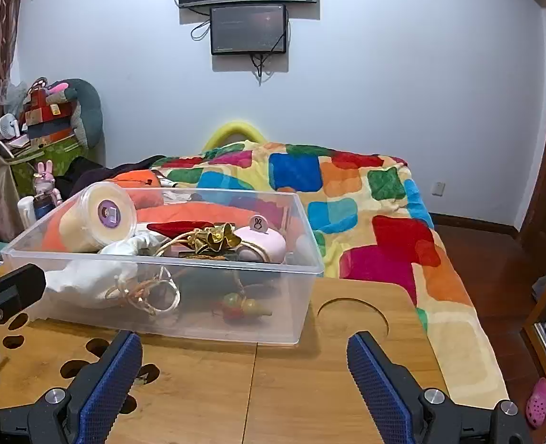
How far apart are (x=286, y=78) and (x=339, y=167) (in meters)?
0.96

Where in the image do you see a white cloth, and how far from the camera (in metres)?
(91, 278), 0.180 metres

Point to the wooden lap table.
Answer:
(295, 418)

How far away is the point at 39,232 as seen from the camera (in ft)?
0.69

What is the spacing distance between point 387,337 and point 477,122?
1907 mm

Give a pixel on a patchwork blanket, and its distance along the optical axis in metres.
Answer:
(367, 199), 0.685 metres

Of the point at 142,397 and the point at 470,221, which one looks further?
the point at 470,221

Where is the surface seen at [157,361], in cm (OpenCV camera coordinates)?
(-8.3, 10.1, 18.5)

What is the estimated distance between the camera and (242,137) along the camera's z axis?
1.65m

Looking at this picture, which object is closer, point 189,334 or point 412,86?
point 189,334

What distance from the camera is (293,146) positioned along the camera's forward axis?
35.92 inches

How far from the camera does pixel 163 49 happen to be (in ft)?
4.62

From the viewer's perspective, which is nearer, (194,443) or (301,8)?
(194,443)

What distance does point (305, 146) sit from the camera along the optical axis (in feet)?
2.95

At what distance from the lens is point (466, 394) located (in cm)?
28.0

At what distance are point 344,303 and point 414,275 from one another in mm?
288

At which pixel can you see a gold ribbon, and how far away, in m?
(212, 235), 0.250 m

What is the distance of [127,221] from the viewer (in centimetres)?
26.4

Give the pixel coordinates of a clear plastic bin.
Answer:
(272, 318)

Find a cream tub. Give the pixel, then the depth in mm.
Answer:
[95, 223], 226 mm

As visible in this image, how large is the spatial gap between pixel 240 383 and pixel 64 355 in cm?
14.2

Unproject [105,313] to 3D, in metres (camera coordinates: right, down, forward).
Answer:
(-0.131, 0.070, 0.196)

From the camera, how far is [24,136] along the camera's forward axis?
1286 millimetres
